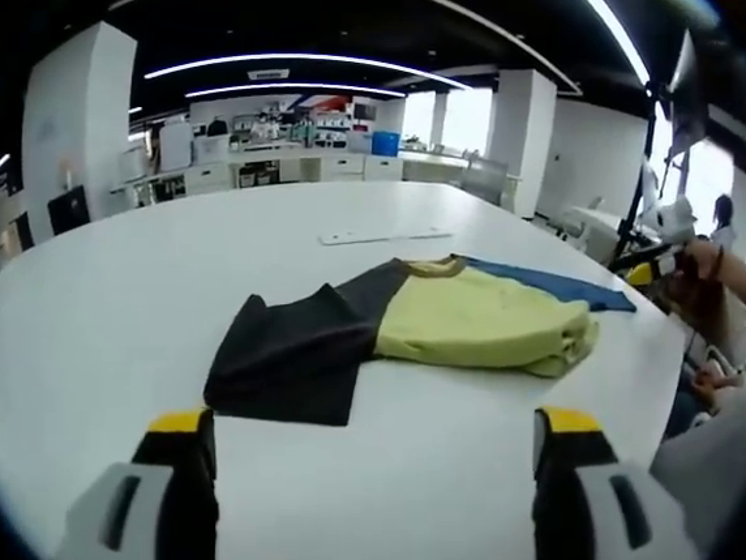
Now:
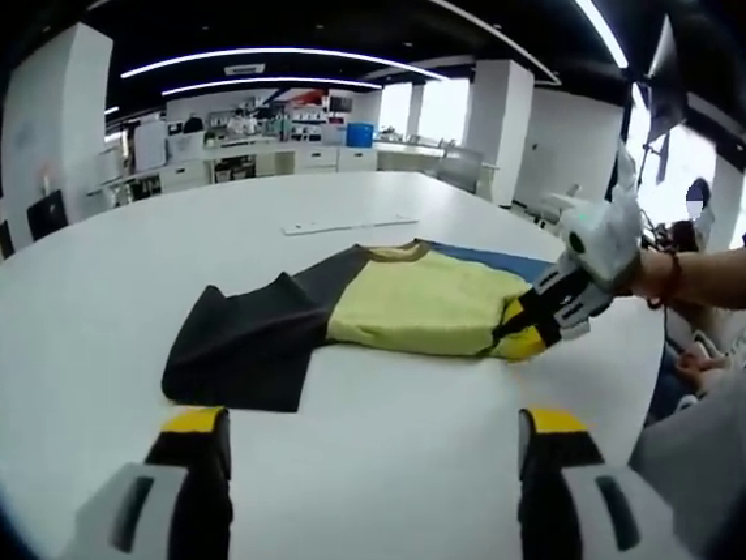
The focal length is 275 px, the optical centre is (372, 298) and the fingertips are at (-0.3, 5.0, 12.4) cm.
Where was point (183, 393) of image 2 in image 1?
[227, 405]
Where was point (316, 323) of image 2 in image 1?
[364, 337]
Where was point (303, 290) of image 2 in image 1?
[347, 303]
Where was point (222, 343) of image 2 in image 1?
[267, 355]
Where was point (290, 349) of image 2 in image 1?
[337, 362]
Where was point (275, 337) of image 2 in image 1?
[322, 350]
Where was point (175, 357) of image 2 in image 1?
[218, 368]
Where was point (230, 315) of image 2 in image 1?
[274, 326]
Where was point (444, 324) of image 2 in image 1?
[485, 340]
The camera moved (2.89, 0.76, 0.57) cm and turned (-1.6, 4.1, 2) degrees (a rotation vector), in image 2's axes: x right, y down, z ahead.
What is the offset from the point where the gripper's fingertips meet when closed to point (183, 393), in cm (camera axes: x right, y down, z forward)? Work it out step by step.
Same point in image 1: (227, 405)
Lens distortion: too large to triangulate
Depth ≈ 18.7 cm
Right of the camera ≈ -16.5 cm
Down from the camera ≈ 8.3 cm
From the fingertips = (right, down, depth) − fingertips = (-16.5, 8.3, 18.7) − (-0.3, 5.0, 12.4) = (-16.2, 3.3, 6.3) cm
Between the fingers? no
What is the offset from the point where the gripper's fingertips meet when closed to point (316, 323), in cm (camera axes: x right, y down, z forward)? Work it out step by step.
Same point in image 1: (364, 337)
Lens distortion: small
With the camera's turn undone = (364, 337) rotated by (1.6, -4.1, -2) degrees = (346, 330)
Disparity in x = 346 − 316 = 30 px
Pixels from centre = 346 − 372 = -26 px
Depth = (focal length × move right − pixels from centre × move ahead) / disparity = (275 × 2.89 − (-26) × 0.57) / 30 = (794.75 − (-14.82)) / 30 = 809.57 / 30 = 27.0 cm
Right of the camera = (x − centre x) × depth / focal length = (316 − 372) × 27.0 / 275 = -5.5 cm
Down from the camera = (y − centre y) × depth / focal length = (323 − 298) × 27.0 / 275 = 2.5 cm
From the fingertips = (right, down, depth) − fingertips = (-5.5, 2.5, 27.0) − (-0.3, 5.0, 12.4) = (-5.2, -2.5, 14.6) cm
Between the fingers? no
